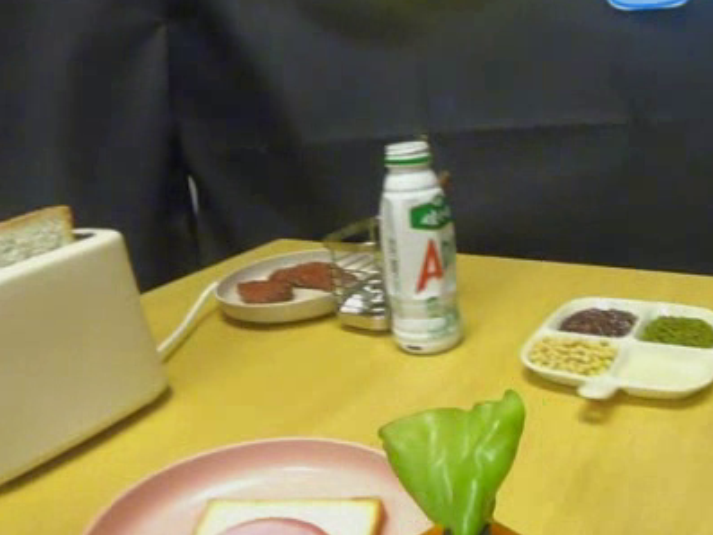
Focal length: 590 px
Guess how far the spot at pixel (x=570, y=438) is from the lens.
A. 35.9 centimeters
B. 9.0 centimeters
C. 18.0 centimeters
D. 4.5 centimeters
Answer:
A
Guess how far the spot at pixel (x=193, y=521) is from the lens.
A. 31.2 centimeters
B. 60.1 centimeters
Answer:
A
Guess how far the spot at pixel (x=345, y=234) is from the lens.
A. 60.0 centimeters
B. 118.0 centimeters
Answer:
A
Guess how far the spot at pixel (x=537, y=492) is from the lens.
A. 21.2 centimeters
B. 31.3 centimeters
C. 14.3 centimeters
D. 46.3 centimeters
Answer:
B
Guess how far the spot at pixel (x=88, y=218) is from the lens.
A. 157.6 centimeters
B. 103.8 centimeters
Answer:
B
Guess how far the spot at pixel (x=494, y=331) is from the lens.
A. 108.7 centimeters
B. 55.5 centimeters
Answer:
B
